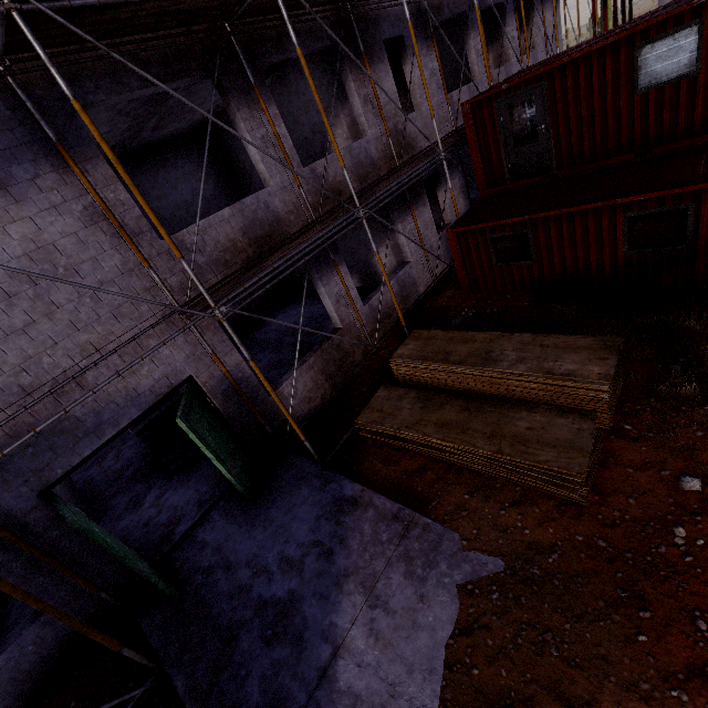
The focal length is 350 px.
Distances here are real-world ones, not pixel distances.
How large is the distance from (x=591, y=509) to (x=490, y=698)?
2.81 m

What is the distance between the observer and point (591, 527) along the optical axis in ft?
16.6

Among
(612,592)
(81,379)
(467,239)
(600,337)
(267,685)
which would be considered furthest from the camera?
(467,239)

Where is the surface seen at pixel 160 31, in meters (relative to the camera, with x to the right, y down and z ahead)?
(-3.44, -5.74, 6.30)

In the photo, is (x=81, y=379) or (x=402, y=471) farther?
(x=402, y=471)

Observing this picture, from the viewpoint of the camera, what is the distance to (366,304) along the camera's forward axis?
10719 millimetres

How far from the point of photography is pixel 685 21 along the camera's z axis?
22.7ft

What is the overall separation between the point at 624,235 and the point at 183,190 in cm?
1483

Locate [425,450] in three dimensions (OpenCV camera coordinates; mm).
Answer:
(1379, 1870, 6840)

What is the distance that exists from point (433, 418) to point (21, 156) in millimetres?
7840

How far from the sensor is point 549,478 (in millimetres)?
5211

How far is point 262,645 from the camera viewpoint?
17.4 feet

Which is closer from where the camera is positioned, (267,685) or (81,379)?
(267,685)

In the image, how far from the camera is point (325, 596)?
5.57 m

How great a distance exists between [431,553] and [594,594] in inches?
83.2

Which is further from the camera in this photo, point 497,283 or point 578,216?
point 497,283

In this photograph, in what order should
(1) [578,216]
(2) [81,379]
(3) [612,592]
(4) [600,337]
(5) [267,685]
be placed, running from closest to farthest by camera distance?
(3) [612,592], (5) [267,685], (2) [81,379], (4) [600,337], (1) [578,216]

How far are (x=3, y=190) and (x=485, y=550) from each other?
28.8 feet

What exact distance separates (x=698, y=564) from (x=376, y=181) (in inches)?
416

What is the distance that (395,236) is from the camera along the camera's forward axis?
40.9 ft

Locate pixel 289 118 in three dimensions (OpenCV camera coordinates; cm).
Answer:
(-220, -798, 1202)

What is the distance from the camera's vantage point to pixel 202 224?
23.2ft

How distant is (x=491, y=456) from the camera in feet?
19.2
